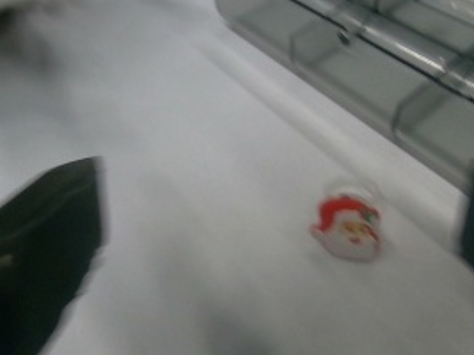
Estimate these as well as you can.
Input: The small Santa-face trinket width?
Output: 2 cm
